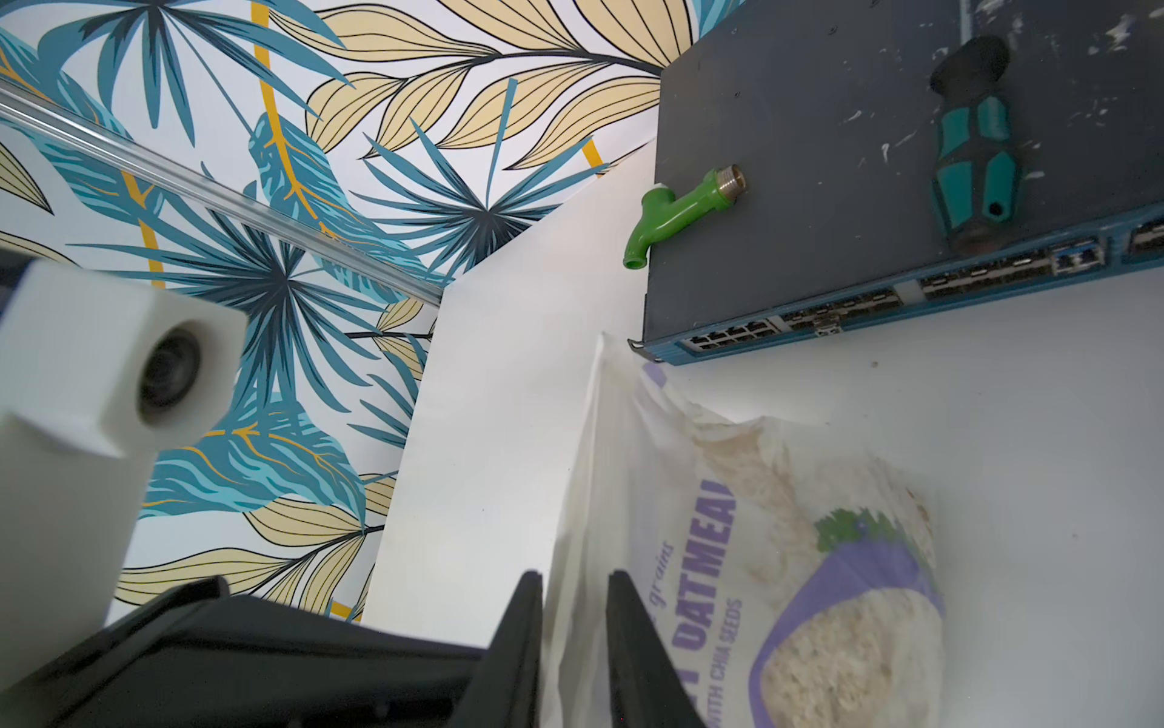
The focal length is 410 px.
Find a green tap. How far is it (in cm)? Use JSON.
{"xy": [668, 213], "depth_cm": 31.7}
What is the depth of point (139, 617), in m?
0.104
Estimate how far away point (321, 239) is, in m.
0.774
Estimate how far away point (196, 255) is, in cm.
66.4
